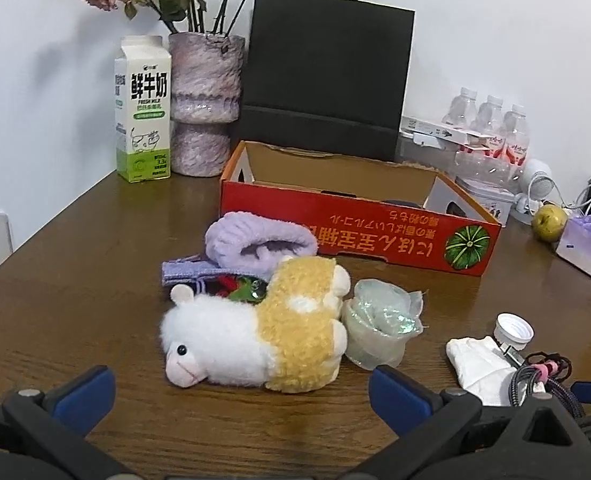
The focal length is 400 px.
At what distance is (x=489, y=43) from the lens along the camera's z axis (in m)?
0.660

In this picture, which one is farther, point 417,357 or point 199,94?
point 199,94

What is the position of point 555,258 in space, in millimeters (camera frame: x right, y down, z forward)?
(452, 22, 581)

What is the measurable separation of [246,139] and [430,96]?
37.0cm

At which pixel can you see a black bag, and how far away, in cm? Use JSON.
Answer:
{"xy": [326, 80], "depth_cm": 59.3}

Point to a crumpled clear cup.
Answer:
(380, 323)

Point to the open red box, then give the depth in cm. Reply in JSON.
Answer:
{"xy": [356, 226], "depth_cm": 42.8}

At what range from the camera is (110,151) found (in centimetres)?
73.4

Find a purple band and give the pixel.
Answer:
(257, 242)

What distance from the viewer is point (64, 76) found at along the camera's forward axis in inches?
26.06

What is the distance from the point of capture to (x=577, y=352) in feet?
1.122

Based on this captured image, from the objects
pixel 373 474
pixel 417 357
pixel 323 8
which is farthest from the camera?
pixel 323 8

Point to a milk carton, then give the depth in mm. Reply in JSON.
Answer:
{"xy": [143, 123], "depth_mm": 561}

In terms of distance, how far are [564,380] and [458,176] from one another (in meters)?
0.474

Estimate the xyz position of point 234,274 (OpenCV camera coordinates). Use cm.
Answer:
(-4.6, 2.6, 29.9)

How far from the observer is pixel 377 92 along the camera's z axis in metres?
0.597

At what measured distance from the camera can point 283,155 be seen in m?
0.621

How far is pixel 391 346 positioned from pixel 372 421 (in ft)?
0.174

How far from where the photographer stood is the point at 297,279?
26.7 cm

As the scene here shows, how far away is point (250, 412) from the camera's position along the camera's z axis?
229 mm

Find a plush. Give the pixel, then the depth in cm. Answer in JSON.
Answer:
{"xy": [252, 337], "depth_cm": 22.9}

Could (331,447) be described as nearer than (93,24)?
Yes

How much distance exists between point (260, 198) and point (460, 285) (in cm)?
24.7
